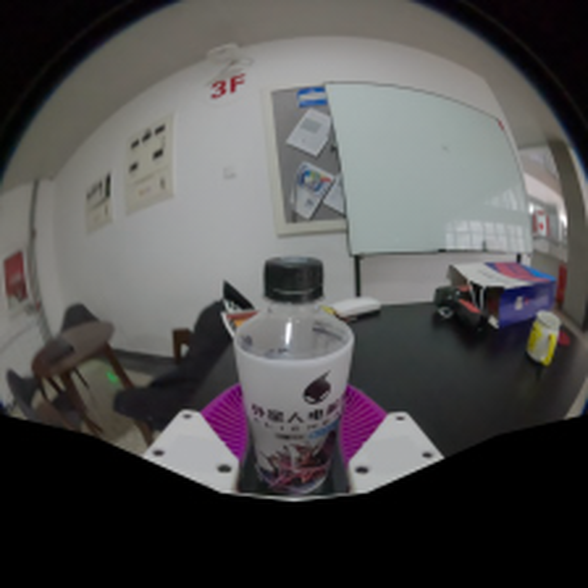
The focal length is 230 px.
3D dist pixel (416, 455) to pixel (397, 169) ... 1020 mm
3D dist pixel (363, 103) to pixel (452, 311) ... 973 mm
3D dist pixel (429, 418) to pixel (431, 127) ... 1187 mm
